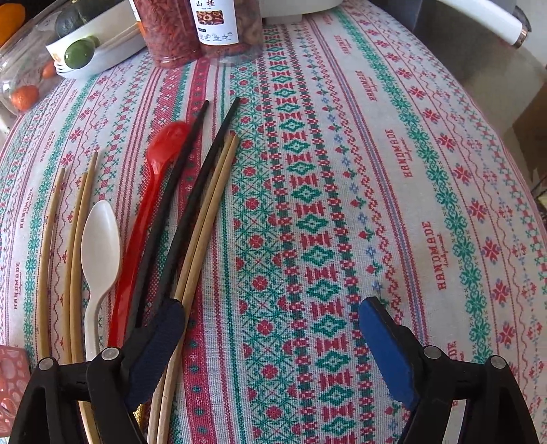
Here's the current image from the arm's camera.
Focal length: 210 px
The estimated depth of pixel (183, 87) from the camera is 18 cm.
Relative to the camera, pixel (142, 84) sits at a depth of 18 cm.
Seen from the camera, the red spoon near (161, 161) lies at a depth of 15 cm.
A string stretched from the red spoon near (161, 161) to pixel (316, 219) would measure 10 cm.
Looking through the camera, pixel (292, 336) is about 11 cm away.
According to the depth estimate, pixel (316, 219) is 13 cm from the camera.
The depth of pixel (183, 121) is 16 cm.
